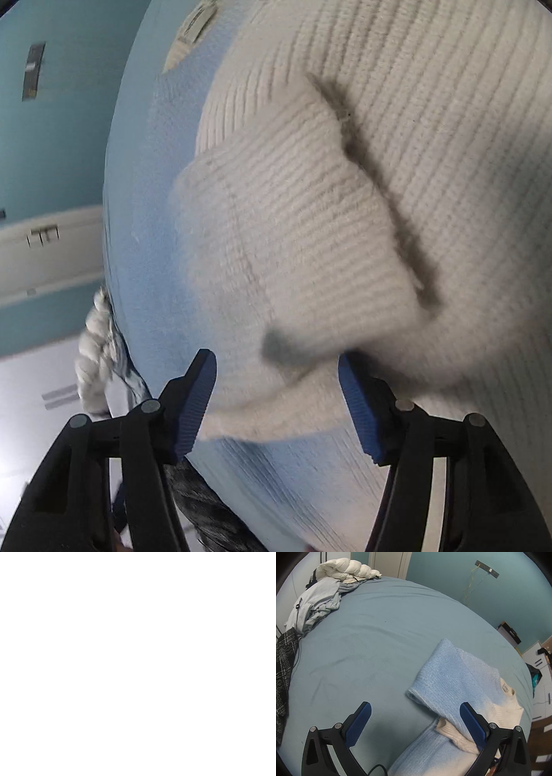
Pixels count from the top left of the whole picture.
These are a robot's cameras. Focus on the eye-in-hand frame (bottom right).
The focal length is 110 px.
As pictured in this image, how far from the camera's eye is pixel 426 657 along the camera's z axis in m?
0.321

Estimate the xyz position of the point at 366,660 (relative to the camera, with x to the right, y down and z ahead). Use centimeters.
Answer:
(-14.3, -3.0, 27.7)

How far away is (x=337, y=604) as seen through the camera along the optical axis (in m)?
0.329

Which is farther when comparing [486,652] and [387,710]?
[486,652]

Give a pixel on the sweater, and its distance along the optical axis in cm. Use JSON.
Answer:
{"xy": [448, 676], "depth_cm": 29.2}

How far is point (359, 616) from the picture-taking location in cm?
34.4

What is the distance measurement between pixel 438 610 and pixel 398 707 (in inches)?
18.23

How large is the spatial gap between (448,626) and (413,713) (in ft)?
1.211

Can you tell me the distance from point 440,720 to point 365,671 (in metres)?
0.233

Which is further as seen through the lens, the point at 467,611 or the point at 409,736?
the point at 467,611

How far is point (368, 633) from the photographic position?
0.317 m

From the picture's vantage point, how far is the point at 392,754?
193 mm

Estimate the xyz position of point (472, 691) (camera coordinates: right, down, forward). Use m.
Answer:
(0.172, 0.065, 0.295)

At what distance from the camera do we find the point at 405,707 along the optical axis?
250 millimetres

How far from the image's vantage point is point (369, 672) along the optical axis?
26.7 cm

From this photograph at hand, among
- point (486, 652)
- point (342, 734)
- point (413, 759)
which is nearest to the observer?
point (342, 734)

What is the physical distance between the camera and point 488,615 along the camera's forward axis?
1.117 m

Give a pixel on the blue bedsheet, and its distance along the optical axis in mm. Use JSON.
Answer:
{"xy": [379, 638], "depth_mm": 318}

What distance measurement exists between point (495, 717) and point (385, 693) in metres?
0.370
